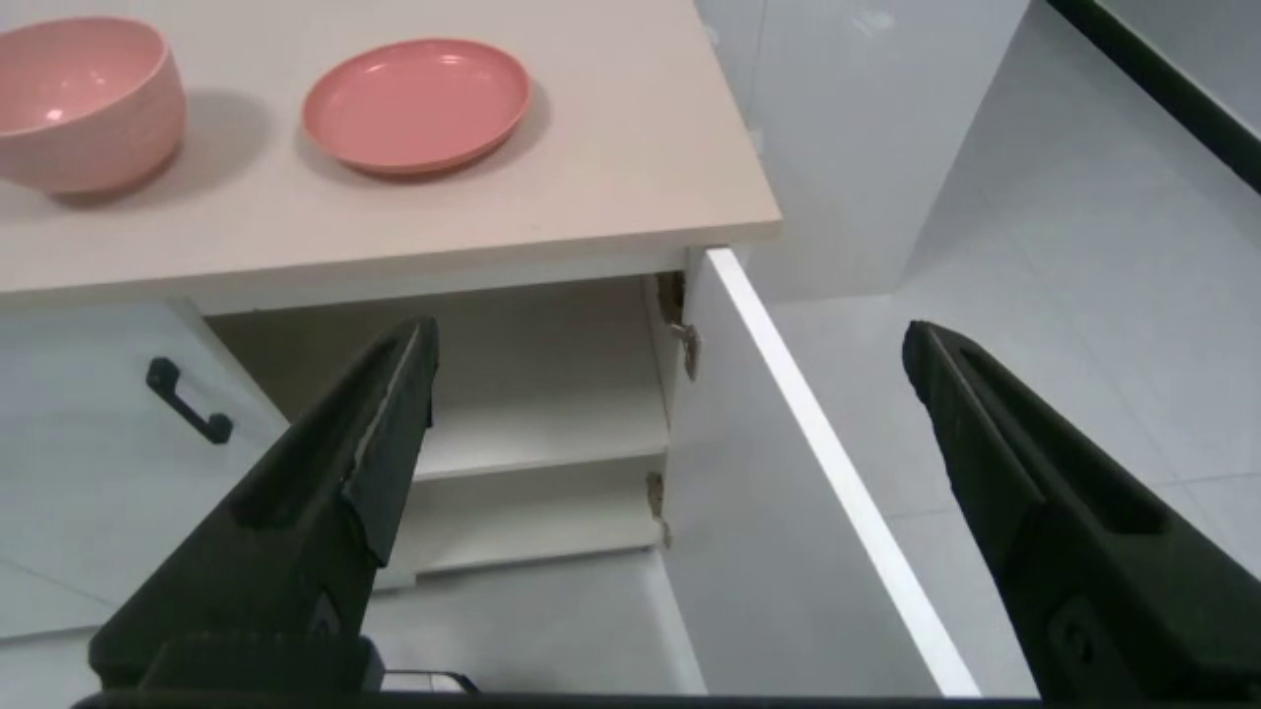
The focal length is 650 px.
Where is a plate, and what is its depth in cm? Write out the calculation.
Position in the image: (418, 105)
Edges: (304, 107), (527, 107)
Apparent size = 527 - 304 = 223 px
Actual size ~ 16.1 cm
Depth = focal length * actual size / apparent size = 650 * 16.1 / 223 = 46.9 cm
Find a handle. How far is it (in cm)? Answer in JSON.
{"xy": [164, 373], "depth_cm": 47.3}
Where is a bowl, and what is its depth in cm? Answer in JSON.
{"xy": [60, 95], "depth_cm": 45.8}
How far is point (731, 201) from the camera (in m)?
0.447
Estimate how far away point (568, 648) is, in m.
0.975
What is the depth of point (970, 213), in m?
1.578
